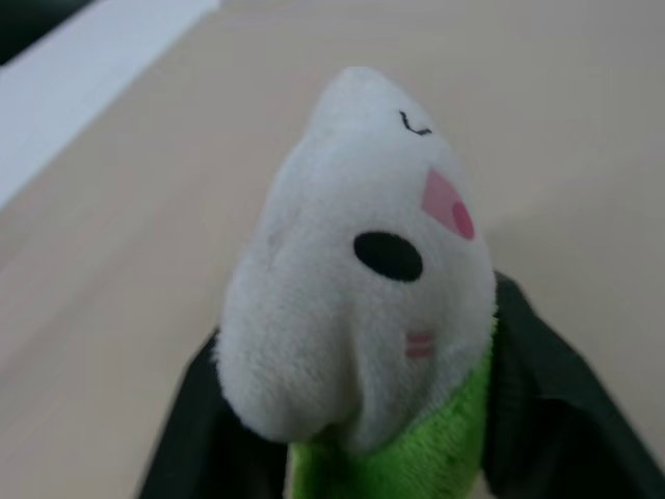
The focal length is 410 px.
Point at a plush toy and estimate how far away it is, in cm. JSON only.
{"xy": [360, 301], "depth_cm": 5.8}
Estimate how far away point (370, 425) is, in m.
0.061
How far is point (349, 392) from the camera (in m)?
0.059
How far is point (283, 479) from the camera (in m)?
0.070
